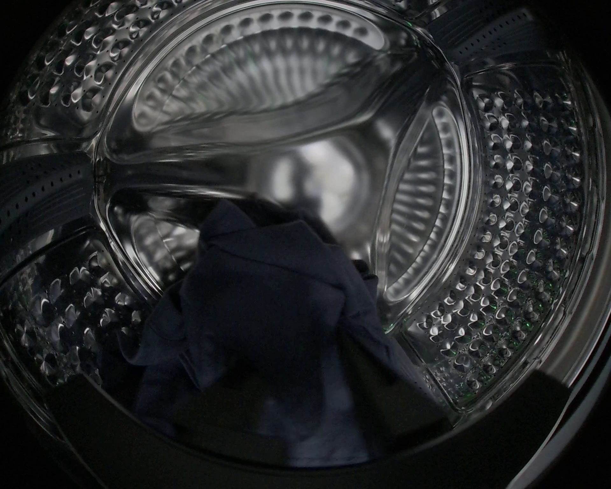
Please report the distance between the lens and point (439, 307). 201 mm
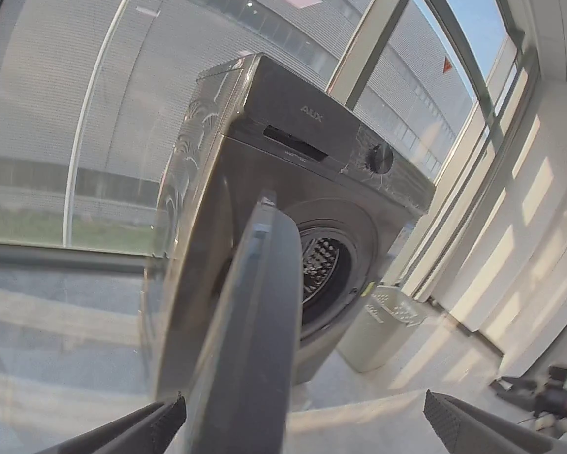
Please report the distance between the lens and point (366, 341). 1020 mm
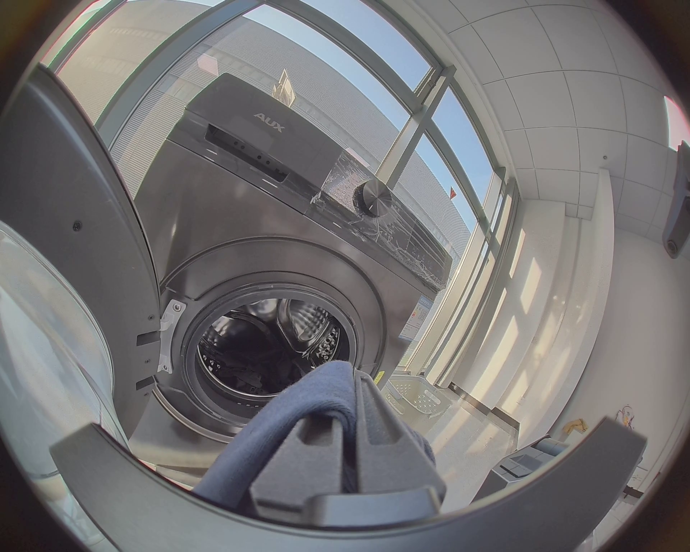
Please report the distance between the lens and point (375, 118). 1016 mm
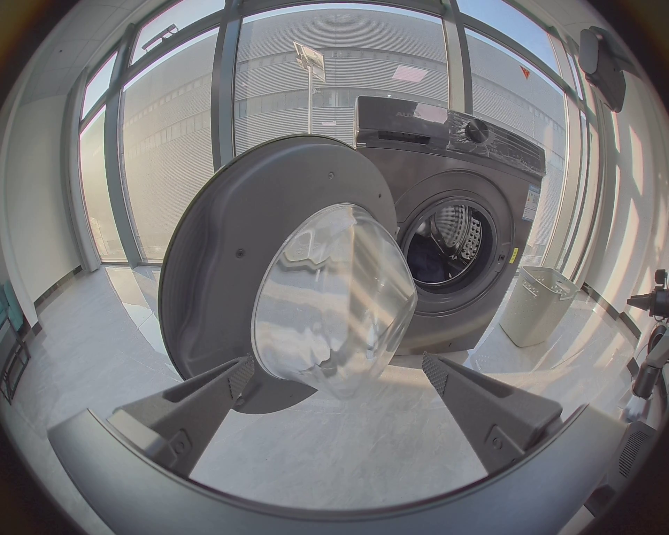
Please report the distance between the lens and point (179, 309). 121 mm
